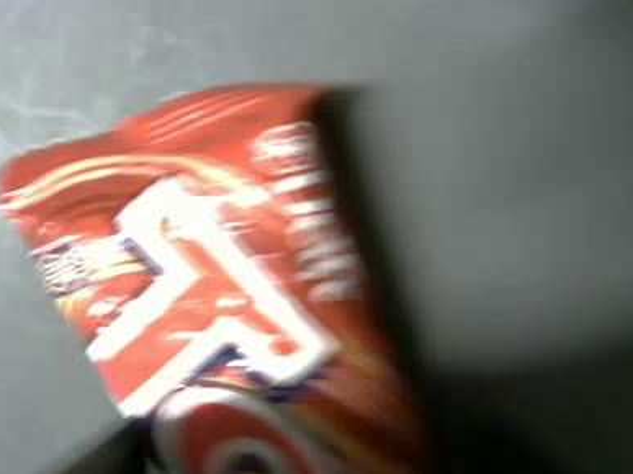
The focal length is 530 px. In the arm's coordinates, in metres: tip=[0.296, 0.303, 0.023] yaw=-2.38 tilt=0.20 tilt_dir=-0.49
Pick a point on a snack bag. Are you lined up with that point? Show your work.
Snack bag: pixel (170, 213)
Where the gripper would land: (306, 443)
Error right in the picture ≈ -0.018 m
Error up in the picture ≈ 0.043 m
Picture right, in the arm's axes = (cos(yaw), sin(yaw)) = (cos(-2.38), sin(-2.38)) = (-0.724, -0.690)
Picture up, in the arm's axes = (-sin(yaw), cos(yaw)) = (0.690, -0.724)
Move = error right × picture right + error up × picture up = -0.018 × (-0.724, -0.690) + 0.043 × (0.690, -0.724) = (0.043, -0.019) m
Goal = tip + move = (0.296, 0.303) + (0.043, -0.019) = (0.339, 0.284) m
Distance to move = √(0.043² + (-0.019)²) = 0.047 m
Lined up (within 0.02 m)? 0.047 ≥ 0.02, so no
